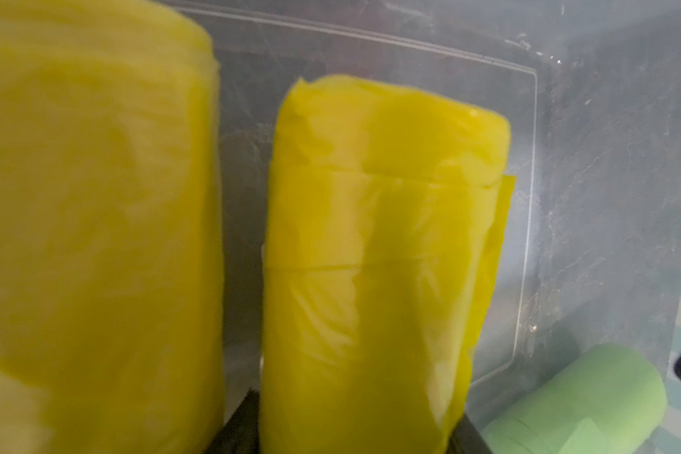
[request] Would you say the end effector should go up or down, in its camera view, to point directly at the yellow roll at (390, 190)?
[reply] Up.
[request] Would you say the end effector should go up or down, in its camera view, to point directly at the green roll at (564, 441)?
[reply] Down.
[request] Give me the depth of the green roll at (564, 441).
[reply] About 162 mm.
